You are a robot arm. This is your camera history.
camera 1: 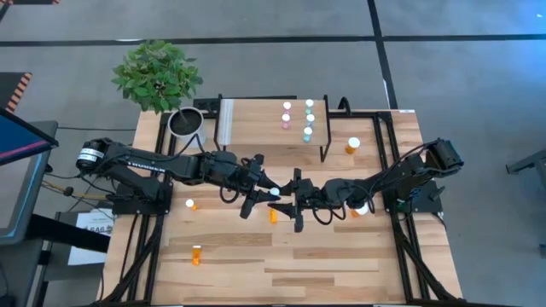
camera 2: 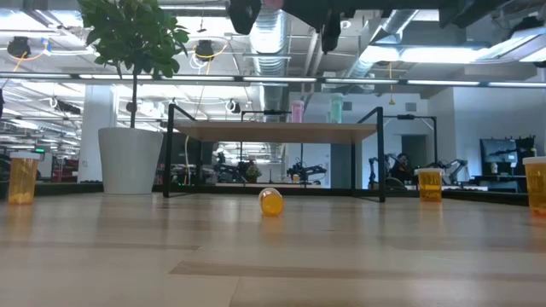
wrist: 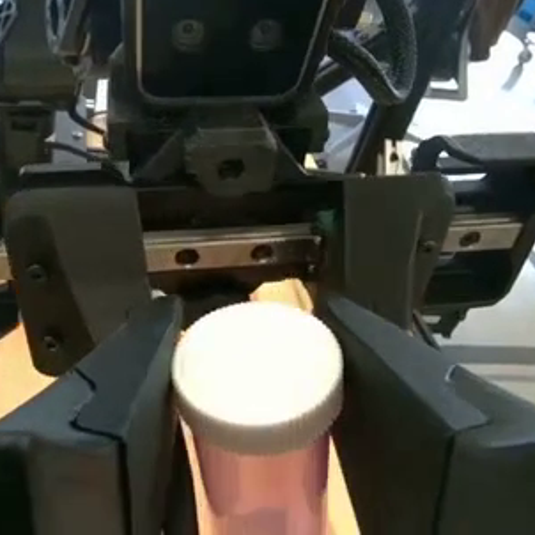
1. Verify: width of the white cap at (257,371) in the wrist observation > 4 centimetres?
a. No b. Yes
a.
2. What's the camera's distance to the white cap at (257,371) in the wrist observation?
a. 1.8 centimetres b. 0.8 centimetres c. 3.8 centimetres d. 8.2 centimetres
d.
